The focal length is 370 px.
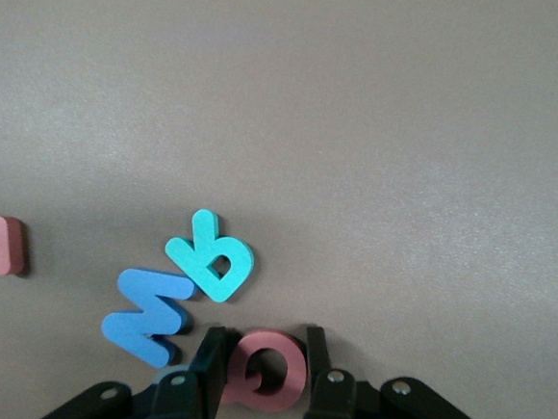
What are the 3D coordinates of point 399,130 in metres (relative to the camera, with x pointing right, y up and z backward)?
(0.053, 0.035, -0.162)

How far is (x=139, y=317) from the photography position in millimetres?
156

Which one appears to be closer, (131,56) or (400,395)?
(400,395)

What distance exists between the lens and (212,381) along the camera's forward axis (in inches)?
5.11

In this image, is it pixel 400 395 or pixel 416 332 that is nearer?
pixel 400 395

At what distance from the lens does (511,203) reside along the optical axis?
157 mm

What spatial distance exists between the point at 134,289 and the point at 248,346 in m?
0.053

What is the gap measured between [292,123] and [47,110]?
112 mm

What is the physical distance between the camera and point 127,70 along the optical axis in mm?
171

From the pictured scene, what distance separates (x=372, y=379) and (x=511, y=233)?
0.086 metres

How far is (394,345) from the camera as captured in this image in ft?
0.511

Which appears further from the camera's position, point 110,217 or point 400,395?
point 110,217

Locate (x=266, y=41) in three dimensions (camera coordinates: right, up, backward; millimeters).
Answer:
(-6, 76, -168)

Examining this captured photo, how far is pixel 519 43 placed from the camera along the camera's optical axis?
0.162 meters

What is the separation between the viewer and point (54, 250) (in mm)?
167

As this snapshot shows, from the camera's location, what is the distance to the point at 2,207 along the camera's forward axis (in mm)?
170

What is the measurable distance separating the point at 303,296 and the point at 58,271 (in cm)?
10.9

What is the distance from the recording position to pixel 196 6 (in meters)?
0.171

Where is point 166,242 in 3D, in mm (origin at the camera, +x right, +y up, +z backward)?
(-49, -14, -165)

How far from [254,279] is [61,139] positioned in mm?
108

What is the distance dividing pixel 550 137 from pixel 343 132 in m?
0.091
